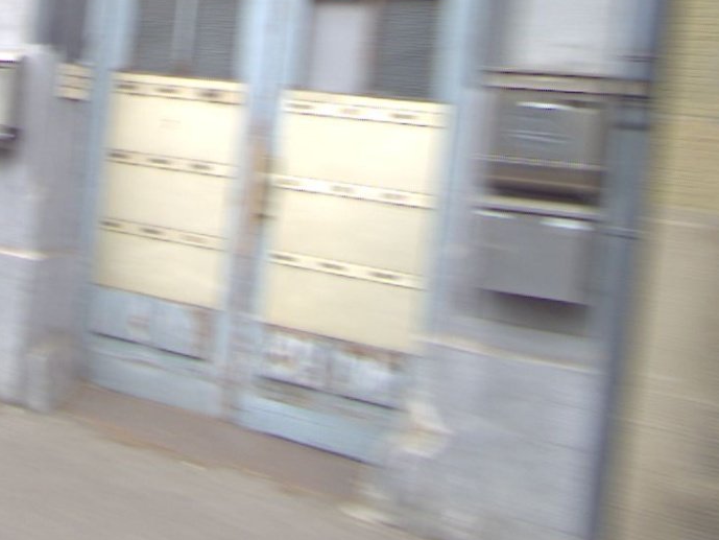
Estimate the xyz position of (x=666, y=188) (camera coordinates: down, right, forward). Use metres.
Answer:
(-0.26, 0.94, 3.48)

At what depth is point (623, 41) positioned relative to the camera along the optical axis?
3.64m

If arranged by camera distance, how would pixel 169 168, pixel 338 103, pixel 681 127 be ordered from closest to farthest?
pixel 681 127, pixel 338 103, pixel 169 168

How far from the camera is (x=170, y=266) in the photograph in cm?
457

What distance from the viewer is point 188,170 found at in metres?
4.52

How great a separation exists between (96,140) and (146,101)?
0.33 m

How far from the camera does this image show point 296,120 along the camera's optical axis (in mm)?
4355

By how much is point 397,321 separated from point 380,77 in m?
0.95

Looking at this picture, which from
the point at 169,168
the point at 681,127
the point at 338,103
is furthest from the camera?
the point at 169,168

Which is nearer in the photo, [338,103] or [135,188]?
[338,103]

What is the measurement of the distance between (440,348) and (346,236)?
725 mm

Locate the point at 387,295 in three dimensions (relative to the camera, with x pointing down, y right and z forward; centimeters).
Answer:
(9, 10, 426)

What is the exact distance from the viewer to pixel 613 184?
3.63 metres

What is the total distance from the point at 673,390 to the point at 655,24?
3.60ft

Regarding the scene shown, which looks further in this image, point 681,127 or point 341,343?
point 341,343

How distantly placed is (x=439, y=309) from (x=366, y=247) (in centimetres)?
37

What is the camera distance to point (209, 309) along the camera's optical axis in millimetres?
4523

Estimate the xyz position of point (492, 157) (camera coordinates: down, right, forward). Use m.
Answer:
(-0.37, 0.44, 3.65)

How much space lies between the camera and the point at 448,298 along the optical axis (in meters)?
4.08

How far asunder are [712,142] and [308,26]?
1.70 m

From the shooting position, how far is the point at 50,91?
444cm

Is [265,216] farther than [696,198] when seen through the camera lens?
Yes

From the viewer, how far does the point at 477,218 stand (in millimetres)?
3813
